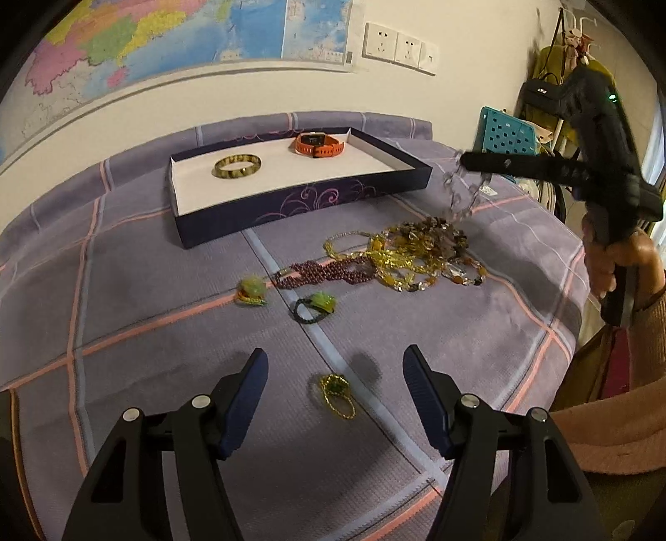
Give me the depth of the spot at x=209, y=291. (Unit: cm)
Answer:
16.0 cm or so.
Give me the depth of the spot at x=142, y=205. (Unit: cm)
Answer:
22.4 cm or so.
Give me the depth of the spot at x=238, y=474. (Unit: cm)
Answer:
8.9 cm or so.
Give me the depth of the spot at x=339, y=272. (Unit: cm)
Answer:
18.3 cm or so.
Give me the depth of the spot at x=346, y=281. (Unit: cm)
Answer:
17.9 cm or so.
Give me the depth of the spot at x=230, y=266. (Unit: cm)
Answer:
17.7 cm or so.
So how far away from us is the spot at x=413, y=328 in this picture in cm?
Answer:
It's about 15.7 cm away.
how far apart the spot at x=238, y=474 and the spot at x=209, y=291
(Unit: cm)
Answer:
~11.7 cm
